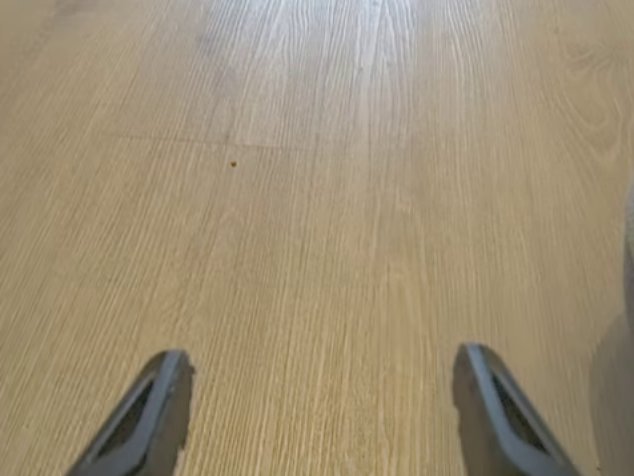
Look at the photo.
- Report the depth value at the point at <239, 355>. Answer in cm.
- It's roughly 44.4 centimetres from the lens.
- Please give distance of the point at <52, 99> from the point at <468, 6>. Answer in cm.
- Just about 46.1 centimetres.
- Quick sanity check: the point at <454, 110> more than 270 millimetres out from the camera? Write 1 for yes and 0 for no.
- 1
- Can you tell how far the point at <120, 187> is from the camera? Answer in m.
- Roughly 0.552 metres.
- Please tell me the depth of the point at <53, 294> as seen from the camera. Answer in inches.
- Estimated at 18.7 inches.
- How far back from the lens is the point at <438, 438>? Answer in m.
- I'd estimate 0.406 metres.
